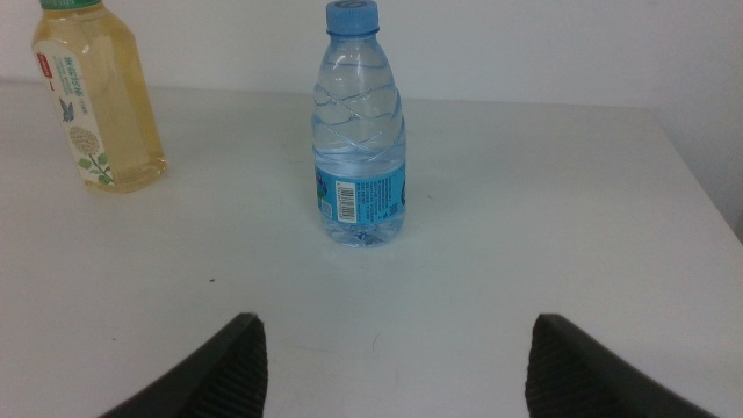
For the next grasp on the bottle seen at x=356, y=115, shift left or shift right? left
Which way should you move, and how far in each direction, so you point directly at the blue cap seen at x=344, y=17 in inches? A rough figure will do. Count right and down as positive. [-1, -3]
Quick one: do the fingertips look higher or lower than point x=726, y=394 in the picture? higher
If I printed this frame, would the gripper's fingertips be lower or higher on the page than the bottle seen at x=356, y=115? lower
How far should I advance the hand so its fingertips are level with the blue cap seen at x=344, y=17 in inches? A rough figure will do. 9
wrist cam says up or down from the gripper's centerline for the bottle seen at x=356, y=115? up
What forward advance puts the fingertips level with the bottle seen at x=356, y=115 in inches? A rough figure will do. 9
